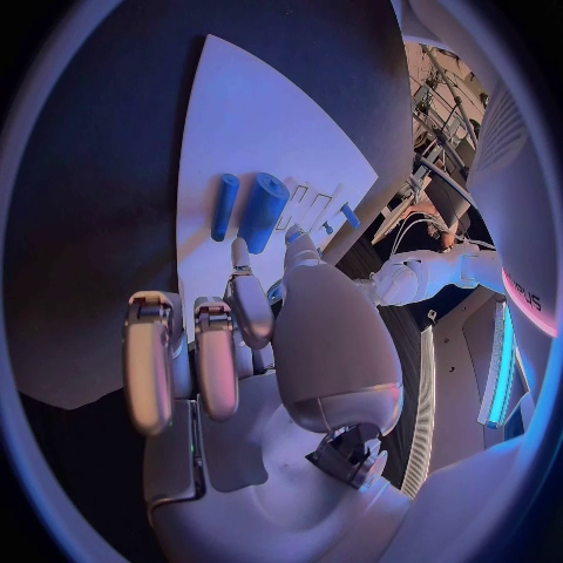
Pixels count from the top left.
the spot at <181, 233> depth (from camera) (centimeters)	12
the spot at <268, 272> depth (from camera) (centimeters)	31
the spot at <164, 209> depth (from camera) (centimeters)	10
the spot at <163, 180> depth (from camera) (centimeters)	8
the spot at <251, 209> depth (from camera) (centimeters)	13
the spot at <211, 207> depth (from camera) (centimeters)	12
